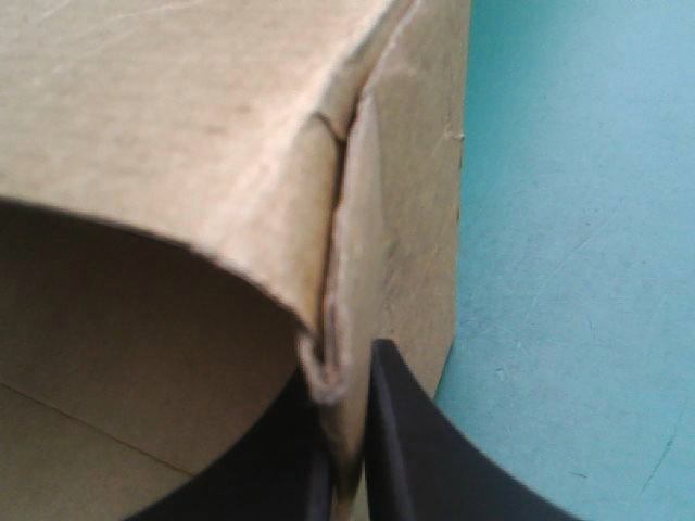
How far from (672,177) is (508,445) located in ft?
0.551

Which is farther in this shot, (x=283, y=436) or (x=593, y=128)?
(x=593, y=128)

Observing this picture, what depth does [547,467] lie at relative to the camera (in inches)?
8.59

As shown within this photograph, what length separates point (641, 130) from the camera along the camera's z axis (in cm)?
30.5

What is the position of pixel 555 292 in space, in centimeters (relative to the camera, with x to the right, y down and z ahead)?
(10.1, 2.8, 25.9)

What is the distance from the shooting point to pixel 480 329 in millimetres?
255

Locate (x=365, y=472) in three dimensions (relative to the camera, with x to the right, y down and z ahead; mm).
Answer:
(4, 45, 103)

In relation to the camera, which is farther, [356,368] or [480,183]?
[480,183]

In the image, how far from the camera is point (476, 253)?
0.278 m

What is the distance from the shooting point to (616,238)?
0.270 meters

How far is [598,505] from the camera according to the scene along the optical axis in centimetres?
20.8

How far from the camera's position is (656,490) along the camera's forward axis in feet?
0.681

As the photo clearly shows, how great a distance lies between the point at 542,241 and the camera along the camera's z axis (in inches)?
10.85

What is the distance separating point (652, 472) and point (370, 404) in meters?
0.175

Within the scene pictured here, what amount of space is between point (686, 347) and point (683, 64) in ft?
0.612

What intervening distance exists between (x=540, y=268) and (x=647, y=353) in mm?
59

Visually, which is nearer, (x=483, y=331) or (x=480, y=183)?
(x=483, y=331)
